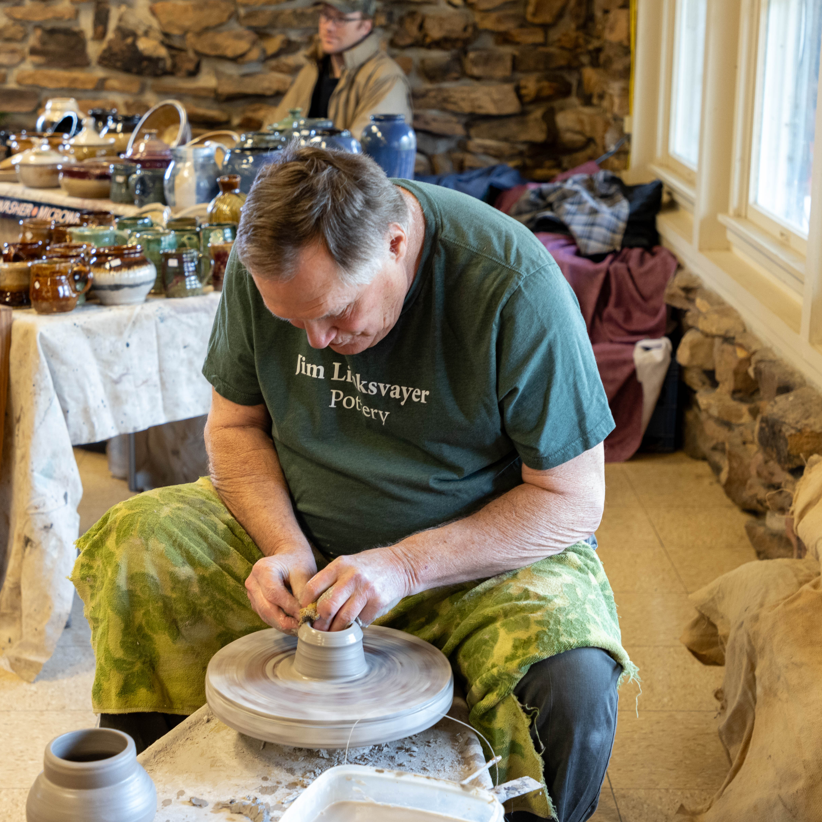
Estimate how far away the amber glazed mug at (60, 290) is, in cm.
240.0
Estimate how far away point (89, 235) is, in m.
2.682
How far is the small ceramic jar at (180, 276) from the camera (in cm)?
262.7
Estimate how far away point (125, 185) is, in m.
3.334
